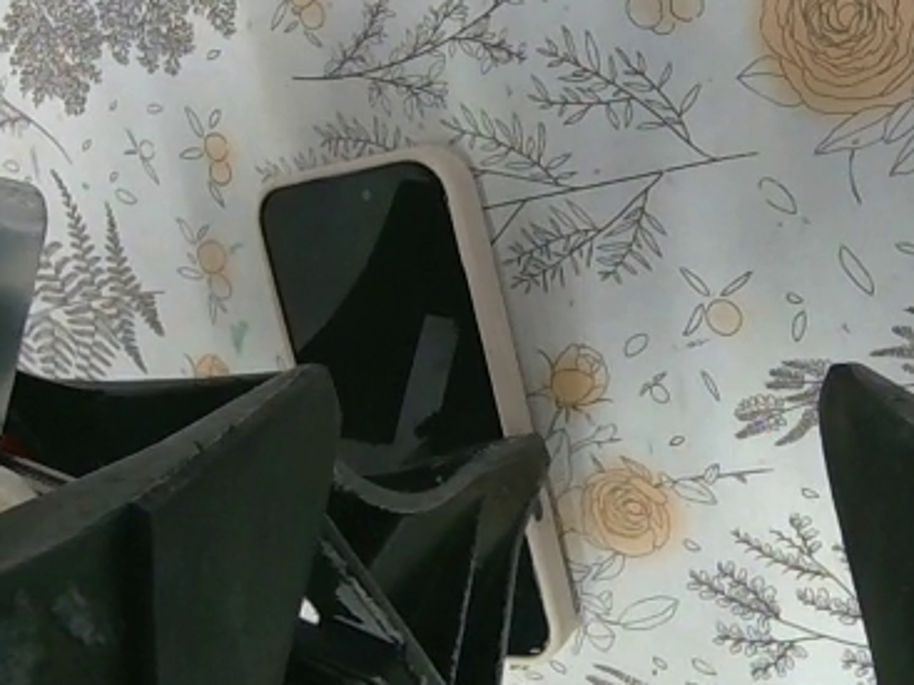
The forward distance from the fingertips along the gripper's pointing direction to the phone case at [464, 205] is ten centimetres.
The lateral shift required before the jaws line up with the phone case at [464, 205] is three centimetres left.
